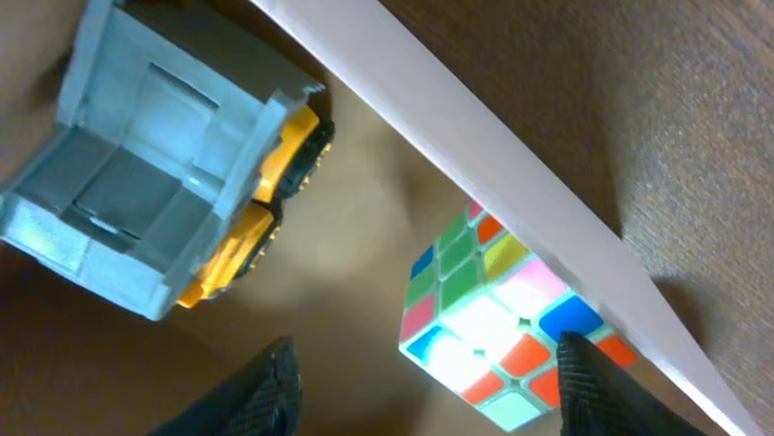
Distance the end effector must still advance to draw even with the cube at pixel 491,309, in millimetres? approximately 33 millimetres
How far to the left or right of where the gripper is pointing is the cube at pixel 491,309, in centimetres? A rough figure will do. right by 2 centimetres
